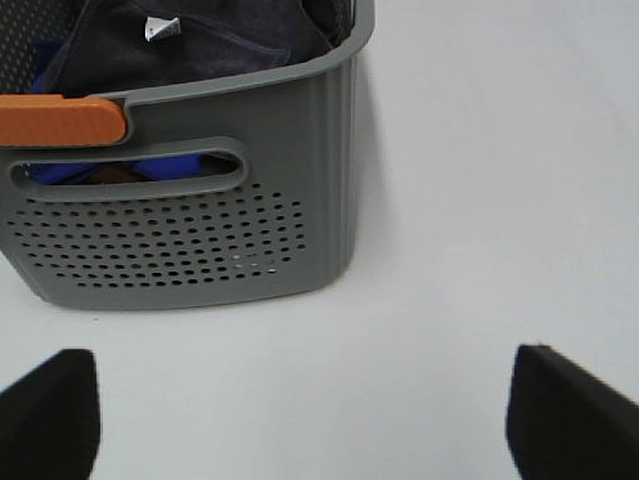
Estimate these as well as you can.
In the end effector's own frame, reaching the orange handle @ 4,119 takes a move of thirteen centimetres left, one centimetre up and nineteen centimetres forward.
In the end effector's own frame, reaching the dark charcoal towel @ 196,16 takes a move of eight centimetres left, five centimetres up and forty-one centimetres forward.
In camera coordinates, the grey perforated basket @ 171,236 has a depth of thirty-seven centimetres.
To line the gripper up with the grey perforated basket @ 171,236, it needs to move seven centimetres left.
